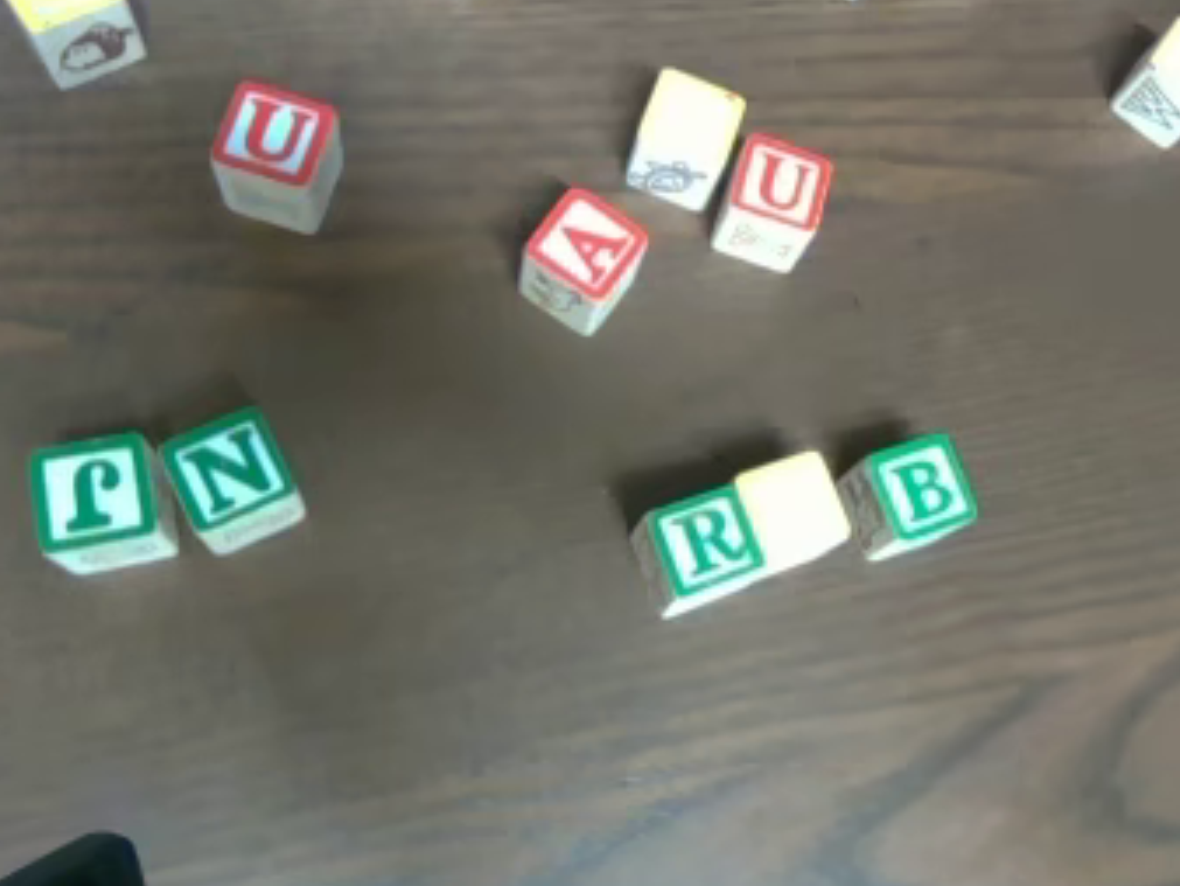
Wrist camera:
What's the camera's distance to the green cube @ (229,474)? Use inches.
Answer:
Approximately 12.4 inches
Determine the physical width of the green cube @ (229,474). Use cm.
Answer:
Approximately 3.0 centimeters
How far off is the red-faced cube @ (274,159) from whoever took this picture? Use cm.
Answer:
Approximately 34.1 centimeters
